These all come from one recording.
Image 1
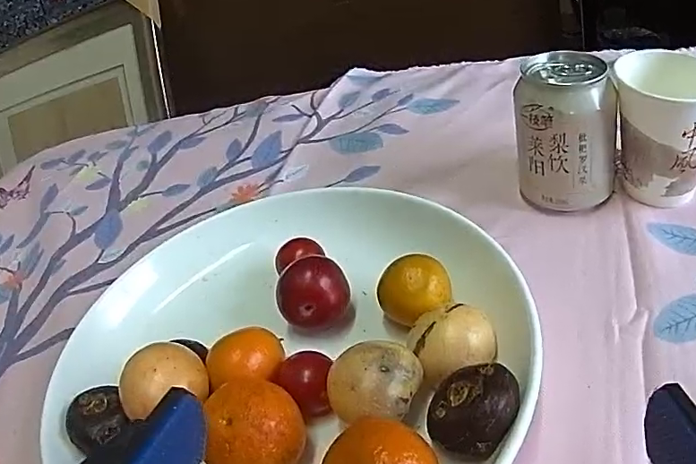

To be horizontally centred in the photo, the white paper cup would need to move left.
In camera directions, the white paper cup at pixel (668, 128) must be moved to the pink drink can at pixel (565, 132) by 59 millimeters to the left, 2 millimeters down and 18 millimeters forward.
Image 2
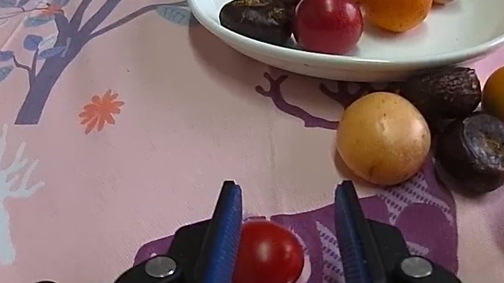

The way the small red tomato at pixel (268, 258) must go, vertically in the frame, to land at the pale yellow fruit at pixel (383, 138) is up.
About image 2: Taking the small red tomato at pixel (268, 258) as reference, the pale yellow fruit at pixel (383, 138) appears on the right side in the photo.
